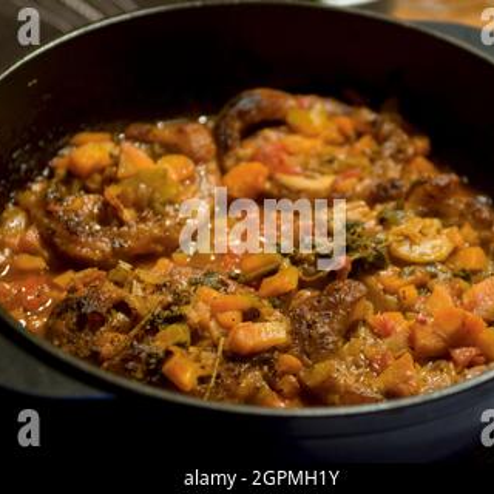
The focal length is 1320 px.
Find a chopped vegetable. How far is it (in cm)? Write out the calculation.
Position in the image: (257, 337)
Endpoints: (227, 343), (287, 331)
Apparent size = sqrt((287 - 227)**2 + (343 - 331)**2) = 61 px
Actual size ~ 2.5 cm
Depth = focal length * actual size / apparent size = 1320 * 2.5 / 61 = 54.1 cm
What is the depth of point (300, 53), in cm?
67.7
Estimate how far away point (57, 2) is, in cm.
63.6
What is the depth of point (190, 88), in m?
0.683
